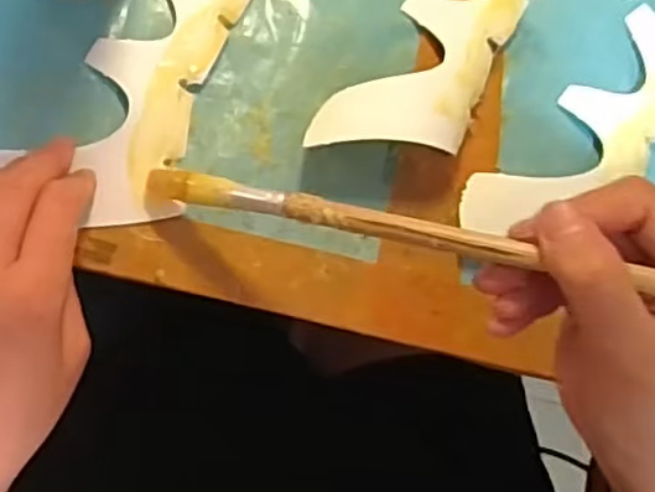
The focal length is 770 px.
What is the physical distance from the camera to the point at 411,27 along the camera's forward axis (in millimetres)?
398

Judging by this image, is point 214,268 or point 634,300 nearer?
point 634,300

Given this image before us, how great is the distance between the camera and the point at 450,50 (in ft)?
1.291

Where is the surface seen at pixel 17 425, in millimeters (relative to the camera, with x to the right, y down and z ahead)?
(-121, 69, 298)

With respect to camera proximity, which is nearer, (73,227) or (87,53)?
(73,227)

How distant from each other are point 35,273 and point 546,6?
0.304 meters

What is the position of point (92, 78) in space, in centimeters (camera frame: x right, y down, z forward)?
(-11.4, -8.0, 35.1)

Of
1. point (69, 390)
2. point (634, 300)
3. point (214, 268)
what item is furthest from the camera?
point (214, 268)

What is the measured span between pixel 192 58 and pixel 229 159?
0.053m

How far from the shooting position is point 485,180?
0.402 m

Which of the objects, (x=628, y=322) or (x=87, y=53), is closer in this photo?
(x=628, y=322)

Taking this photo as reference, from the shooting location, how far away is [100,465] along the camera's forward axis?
0.731 meters

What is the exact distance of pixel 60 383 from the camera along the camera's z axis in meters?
0.312

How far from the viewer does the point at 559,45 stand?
423 mm

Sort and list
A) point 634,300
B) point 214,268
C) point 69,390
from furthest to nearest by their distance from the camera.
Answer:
point 214,268
point 69,390
point 634,300

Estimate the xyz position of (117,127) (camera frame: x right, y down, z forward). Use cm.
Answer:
(-10.1, -5.7, 35.3)

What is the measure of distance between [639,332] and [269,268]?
15.9cm

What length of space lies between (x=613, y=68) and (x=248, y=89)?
0.656 feet

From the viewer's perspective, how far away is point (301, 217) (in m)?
0.318

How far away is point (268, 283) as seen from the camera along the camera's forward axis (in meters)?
0.370

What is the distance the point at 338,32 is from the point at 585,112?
138 mm

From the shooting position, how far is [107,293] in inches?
29.19

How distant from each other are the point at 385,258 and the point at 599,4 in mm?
190
